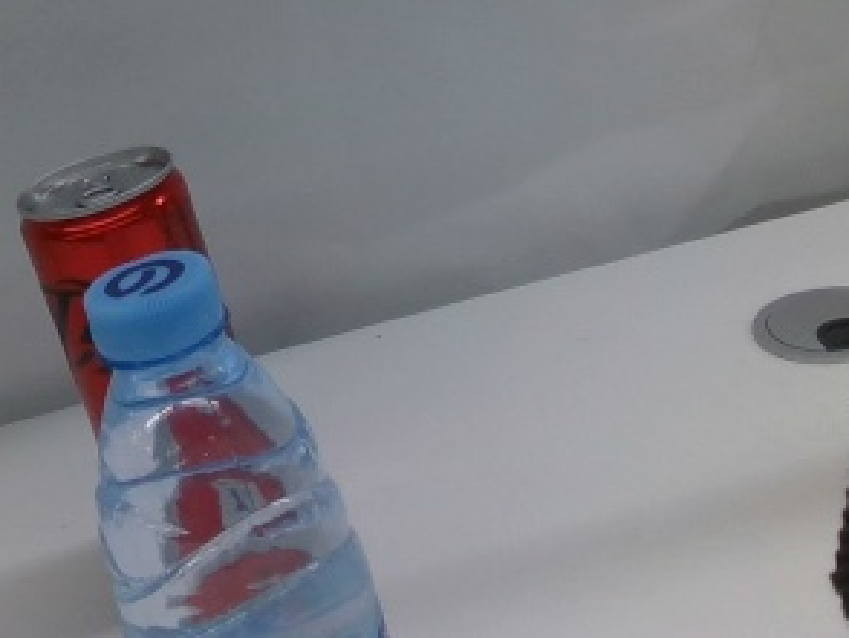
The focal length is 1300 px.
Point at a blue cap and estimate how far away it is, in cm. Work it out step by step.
Position in the image: (154, 298)
Endpoints: (90, 330), (216, 288)
Size in pixels = √((216 − 90)² + (330 − 288)²) = 133 px
Actual size ≈ 3.0 cm
Distance = focal length × actual size ÷ size in pixels = 1300 × 3.0 ÷ 133 = 29.3 cm
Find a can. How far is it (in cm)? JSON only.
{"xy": [108, 209], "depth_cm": 41.5}
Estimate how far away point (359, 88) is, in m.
0.610
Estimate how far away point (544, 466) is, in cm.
48.1
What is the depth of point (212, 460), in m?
0.294
